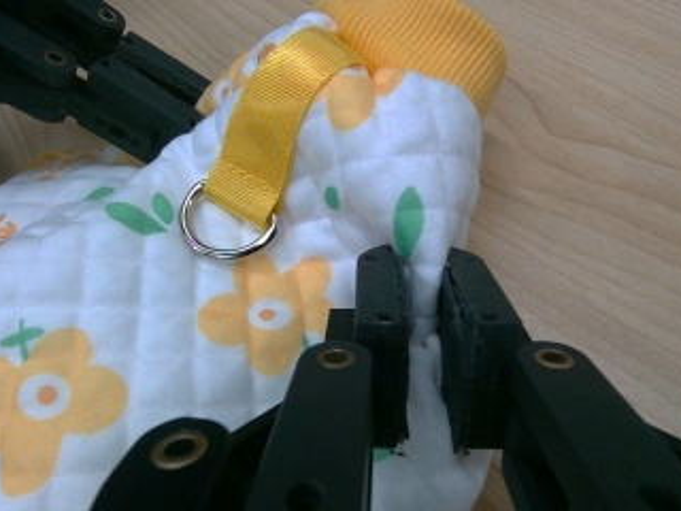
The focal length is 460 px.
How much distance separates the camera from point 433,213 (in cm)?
8.8

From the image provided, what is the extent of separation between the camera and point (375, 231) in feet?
0.303

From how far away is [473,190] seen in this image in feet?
0.310

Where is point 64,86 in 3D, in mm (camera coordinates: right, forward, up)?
(-72, 127, 45)

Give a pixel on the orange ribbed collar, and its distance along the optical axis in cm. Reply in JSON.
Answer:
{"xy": [416, 37], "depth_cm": 9.5}

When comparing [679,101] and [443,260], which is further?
[679,101]

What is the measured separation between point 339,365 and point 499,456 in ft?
0.157

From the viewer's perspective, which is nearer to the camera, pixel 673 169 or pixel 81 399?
pixel 81 399

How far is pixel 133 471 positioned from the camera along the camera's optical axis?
0.175 ft

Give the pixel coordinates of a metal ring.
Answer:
(226, 226)

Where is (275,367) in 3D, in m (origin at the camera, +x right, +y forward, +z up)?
(-0.012, 0.086, -0.021)

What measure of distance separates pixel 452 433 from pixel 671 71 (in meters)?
0.142

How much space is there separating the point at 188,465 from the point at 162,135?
108mm

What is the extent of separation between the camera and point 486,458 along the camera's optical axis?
0.274 feet

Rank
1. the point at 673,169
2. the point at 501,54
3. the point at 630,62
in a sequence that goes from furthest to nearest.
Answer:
the point at 630,62 > the point at 673,169 > the point at 501,54

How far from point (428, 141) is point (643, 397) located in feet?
0.253

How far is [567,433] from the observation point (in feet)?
0.170

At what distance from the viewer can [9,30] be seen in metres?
0.119

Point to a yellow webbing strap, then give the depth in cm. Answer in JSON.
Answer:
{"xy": [281, 105], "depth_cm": 9.2}

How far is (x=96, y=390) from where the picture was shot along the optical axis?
0.079 meters
